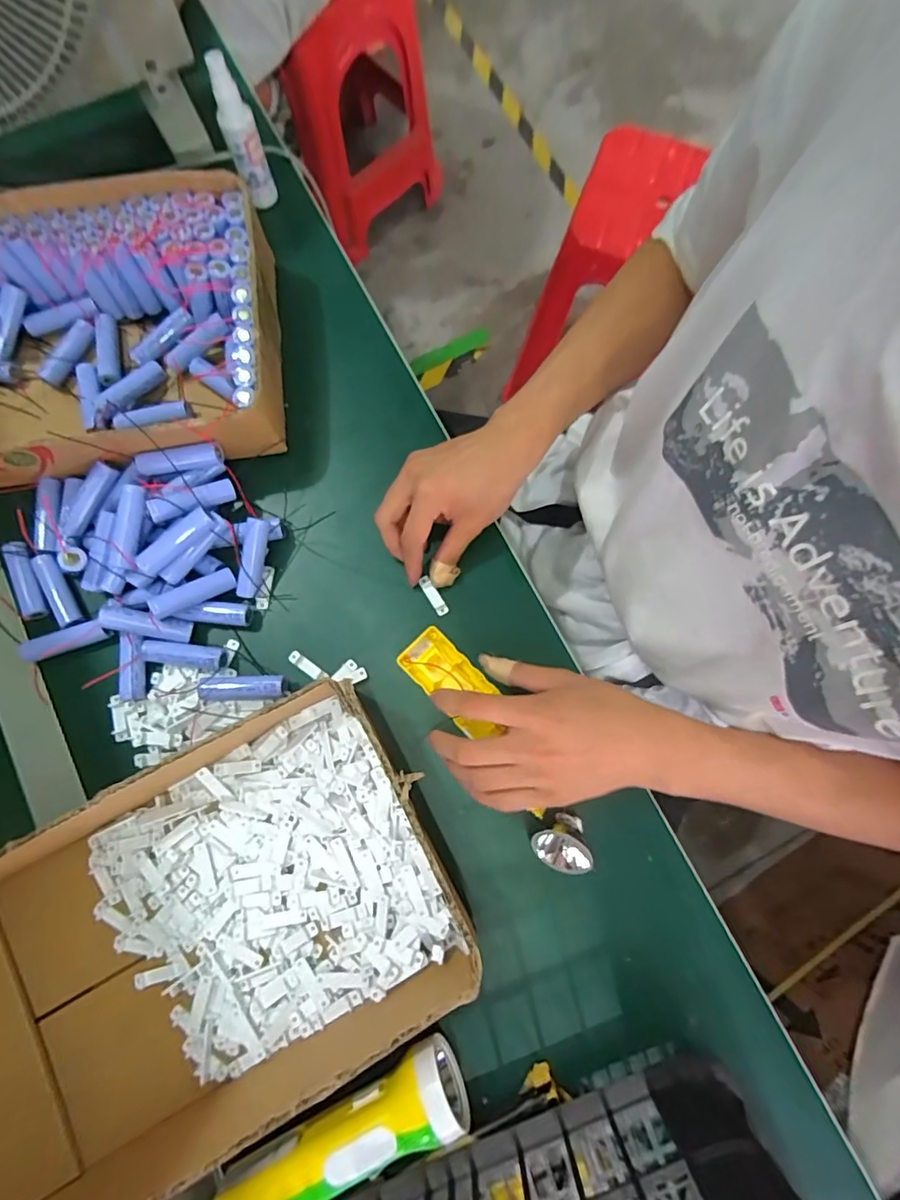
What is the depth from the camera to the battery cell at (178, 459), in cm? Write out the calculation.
Opposite edges: (133, 464), (223, 457)
Real size across the view ≈ 7.2 cm
Size in the image = √((223 - 133)² + (464 - 457)²) = 90 px
Focal length ≈ 520 px
Depth = focal length · real size / size in the image = 520 · 7.2 / 90 = 41.6 cm
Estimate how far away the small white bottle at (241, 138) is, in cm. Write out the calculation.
Opposite edges: (212, 49), (265, 209)
Real size across the view ≈ 15.3 cm
Size in the image = √((265 - 212)² + (209 - 49)²) = 169 px
Depth = focal length · real size / size in the image = 520 · 15.3 / 169 = 47.1 cm
